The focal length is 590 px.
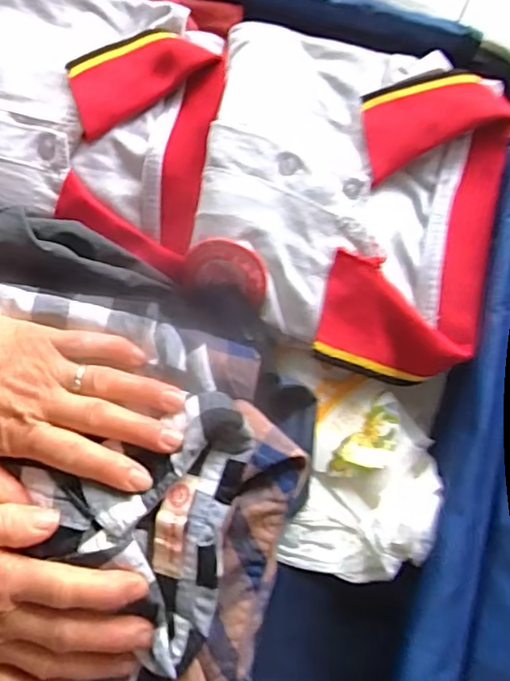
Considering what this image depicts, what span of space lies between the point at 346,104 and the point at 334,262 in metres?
0.114

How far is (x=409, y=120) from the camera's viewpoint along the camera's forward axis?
1.308ft

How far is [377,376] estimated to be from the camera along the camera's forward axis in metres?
0.391

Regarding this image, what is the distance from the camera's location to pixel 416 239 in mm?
409

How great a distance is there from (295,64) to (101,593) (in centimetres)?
35.2

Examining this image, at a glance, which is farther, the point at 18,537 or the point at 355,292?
the point at 355,292

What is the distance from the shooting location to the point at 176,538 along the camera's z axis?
1.015ft

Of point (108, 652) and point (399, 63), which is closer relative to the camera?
point (108, 652)

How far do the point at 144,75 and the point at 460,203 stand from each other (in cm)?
23.1

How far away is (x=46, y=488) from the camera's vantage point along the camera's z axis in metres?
0.314

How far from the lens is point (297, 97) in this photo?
1.304ft

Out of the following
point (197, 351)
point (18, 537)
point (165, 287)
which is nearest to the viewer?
point (18, 537)

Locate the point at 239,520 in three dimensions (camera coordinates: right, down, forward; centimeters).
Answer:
(-0.9, 9.8, 32.3)

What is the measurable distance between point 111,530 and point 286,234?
0.205m

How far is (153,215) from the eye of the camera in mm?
387

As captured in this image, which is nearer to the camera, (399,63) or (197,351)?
(197,351)

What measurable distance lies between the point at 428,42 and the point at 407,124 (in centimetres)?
7.2

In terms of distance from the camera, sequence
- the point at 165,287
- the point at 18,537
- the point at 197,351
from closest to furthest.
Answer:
1. the point at 18,537
2. the point at 197,351
3. the point at 165,287

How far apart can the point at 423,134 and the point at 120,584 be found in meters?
0.337

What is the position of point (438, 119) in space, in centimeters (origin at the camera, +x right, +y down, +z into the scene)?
(12.4, -15.0, 39.9)

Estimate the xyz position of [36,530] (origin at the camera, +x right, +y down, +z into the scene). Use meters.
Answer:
(-0.111, 0.097, 0.299)

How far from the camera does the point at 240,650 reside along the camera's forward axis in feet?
1.053

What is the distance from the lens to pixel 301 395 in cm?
36.8
